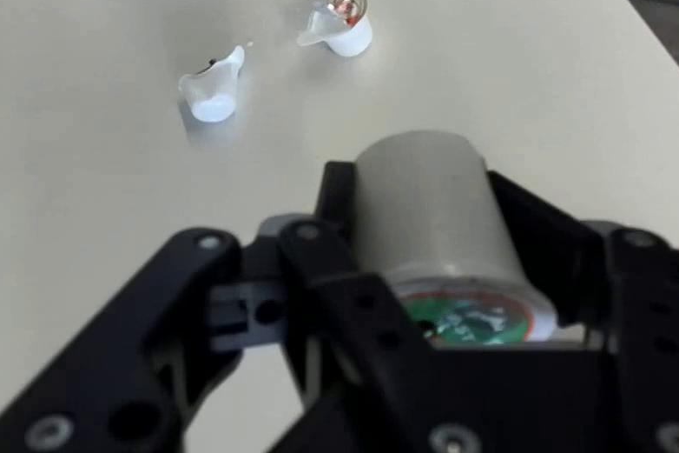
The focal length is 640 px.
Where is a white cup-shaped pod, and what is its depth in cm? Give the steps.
Position in the image: (208, 89)
Edges: (209, 66), (234, 110)
Size in the image = sqrt((234 - 209)^2 + (110 - 66)^2) = 51 px
True size: about 3.1 cm
Depth = focal length * true size / size in the image = 640 * 3.1 / 51 = 38.9 cm
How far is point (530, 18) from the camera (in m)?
0.362
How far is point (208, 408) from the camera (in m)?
0.311
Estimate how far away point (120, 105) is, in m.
0.428
